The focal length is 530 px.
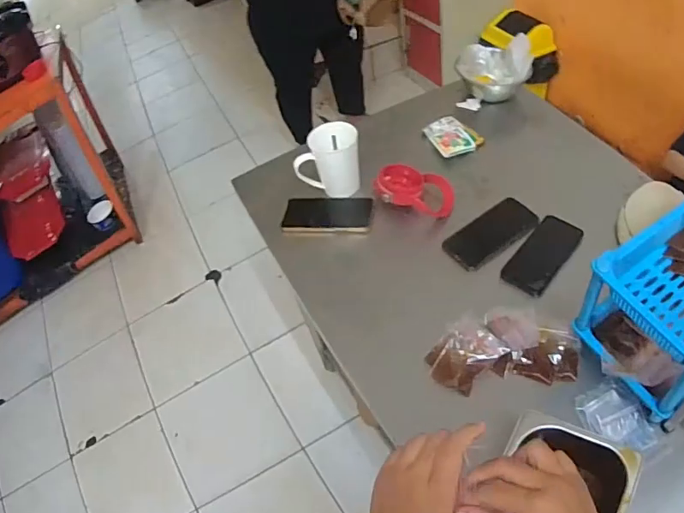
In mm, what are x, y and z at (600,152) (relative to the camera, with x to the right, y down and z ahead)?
(528, -221, 983)

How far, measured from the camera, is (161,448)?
1.535m

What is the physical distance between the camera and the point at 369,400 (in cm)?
73.7

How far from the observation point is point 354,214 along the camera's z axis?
100.6cm

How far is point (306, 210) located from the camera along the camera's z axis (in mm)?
1006

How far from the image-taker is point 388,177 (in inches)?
37.29

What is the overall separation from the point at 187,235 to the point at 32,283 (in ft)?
2.344

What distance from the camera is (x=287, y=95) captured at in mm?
2084

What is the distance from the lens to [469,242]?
0.868 meters

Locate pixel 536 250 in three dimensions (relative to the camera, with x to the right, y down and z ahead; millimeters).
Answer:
(327, -11, 846)

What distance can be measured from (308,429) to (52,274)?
1274 millimetres

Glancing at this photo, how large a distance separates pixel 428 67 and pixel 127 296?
171.7 cm

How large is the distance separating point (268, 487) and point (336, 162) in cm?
97.9

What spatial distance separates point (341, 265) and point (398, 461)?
502mm

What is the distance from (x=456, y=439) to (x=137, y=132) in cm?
275.3

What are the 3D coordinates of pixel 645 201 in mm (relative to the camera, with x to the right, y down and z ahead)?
(524, -99, 805)

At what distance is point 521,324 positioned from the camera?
0.744 m

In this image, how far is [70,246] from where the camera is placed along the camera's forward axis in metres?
1.977
